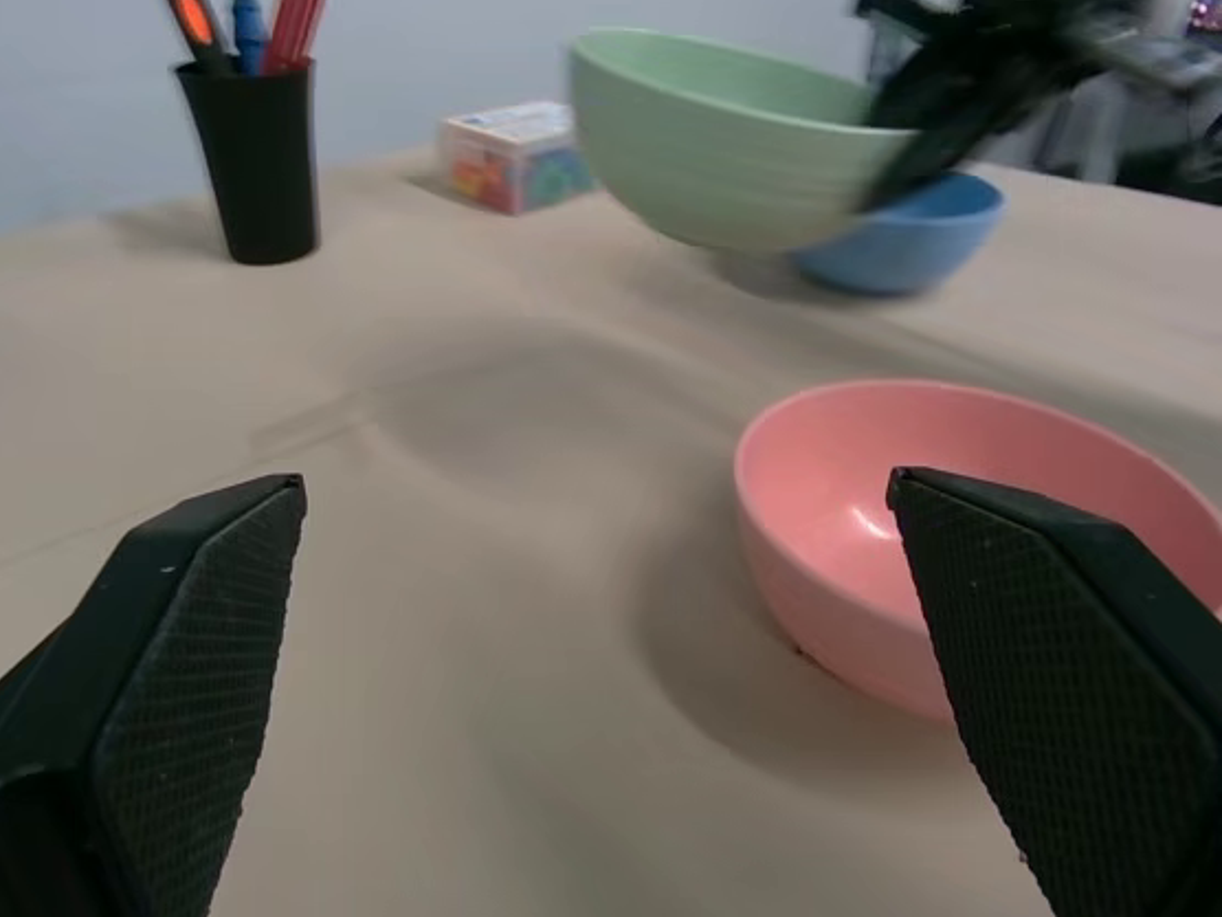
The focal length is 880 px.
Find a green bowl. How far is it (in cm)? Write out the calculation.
Pixel: (735, 148)
Opposite edges: (574, 110), (869, 184)
Size in the image = √((869 - 574)² + (184 - 110)²) = 304 px
True size ≈ 10.0 cm
Depth = focal length × true size / size in the image = 880 × 10.0 / 304 = 28.9 cm
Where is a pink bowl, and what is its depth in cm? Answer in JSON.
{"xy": [818, 581], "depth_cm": 21.4}
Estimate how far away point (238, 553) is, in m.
0.081
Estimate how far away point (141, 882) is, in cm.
6.1
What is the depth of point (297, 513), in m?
0.104
